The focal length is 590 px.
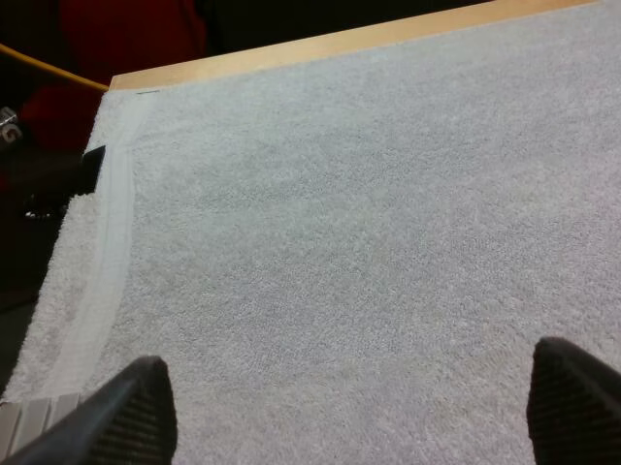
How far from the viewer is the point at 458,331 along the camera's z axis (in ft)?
1.162

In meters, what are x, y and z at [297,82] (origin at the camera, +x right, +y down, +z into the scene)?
(-0.027, -0.162, 0.596)

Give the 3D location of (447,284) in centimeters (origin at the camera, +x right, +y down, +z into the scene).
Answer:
(8.0, 2.7, 38.1)

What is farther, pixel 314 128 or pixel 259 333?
pixel 314 128

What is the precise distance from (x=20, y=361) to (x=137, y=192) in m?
0.173

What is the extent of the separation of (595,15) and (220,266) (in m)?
0.455

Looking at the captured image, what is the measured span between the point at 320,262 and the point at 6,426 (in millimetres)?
214

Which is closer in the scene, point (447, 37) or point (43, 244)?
point (43, 244)

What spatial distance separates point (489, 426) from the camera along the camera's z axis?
0.310 meters

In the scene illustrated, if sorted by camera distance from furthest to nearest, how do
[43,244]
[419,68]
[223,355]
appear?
[419,68] → [43,244] → [223,355]

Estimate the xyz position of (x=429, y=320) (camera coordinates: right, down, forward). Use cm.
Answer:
(6.5, 4.7, 36.3)

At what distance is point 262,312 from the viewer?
389mm

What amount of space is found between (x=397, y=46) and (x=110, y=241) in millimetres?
350

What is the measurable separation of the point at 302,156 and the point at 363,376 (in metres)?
0.227

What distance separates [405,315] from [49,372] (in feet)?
0.753

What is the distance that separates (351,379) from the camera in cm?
34.2

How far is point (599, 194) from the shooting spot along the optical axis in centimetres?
41.6

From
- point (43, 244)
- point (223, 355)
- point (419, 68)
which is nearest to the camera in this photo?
point (223, 355)

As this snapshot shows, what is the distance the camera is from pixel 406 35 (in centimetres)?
62.9

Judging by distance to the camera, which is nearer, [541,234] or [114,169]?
[541,234]

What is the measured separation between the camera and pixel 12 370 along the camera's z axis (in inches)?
15.22

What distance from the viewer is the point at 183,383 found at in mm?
358

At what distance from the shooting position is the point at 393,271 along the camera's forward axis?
1.298ft
